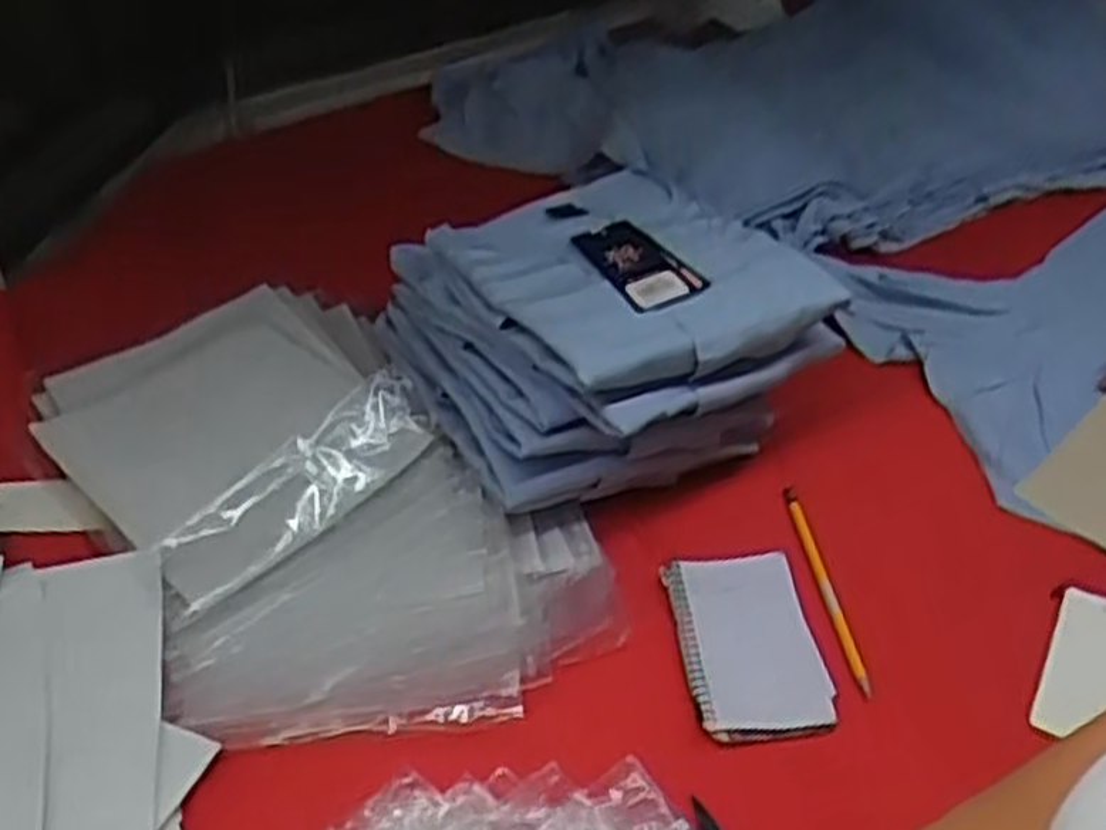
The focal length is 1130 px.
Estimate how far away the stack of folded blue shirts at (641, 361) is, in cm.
84.7
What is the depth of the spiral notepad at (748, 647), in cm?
74.6
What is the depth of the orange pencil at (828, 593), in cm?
78.9
